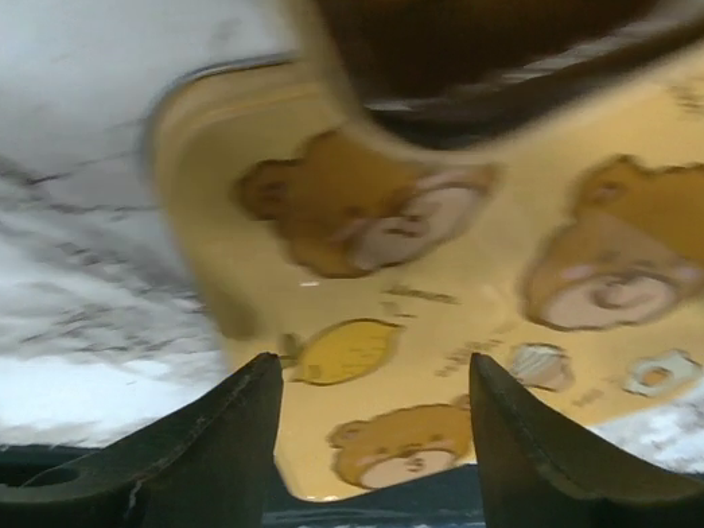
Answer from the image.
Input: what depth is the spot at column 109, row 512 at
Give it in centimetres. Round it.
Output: Around 6 cm
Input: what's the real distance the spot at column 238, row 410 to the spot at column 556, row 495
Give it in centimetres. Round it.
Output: Around 6 cm
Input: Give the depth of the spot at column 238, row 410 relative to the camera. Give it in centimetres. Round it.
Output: Around 10 cm
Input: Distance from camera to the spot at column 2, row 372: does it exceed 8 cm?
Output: Yes
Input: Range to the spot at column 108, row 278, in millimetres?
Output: Around 150 mm
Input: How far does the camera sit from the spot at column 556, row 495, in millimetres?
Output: Around 61 mm
